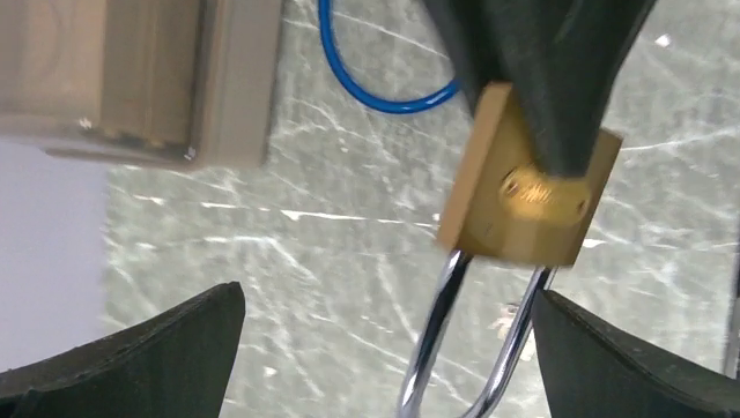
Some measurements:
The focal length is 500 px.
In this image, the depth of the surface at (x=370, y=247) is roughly 0.51 m.
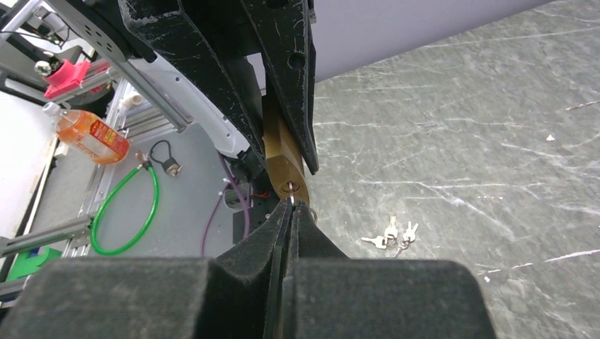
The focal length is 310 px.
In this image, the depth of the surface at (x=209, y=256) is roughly 0.58 m.
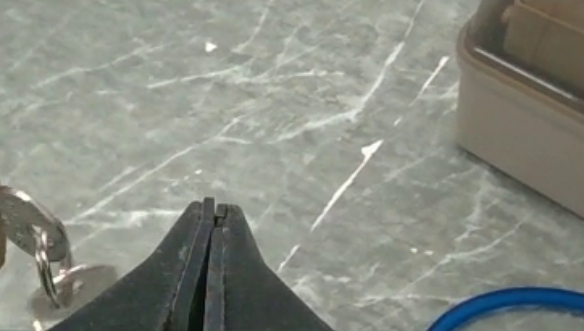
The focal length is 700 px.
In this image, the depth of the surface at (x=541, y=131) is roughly 0.48 m.
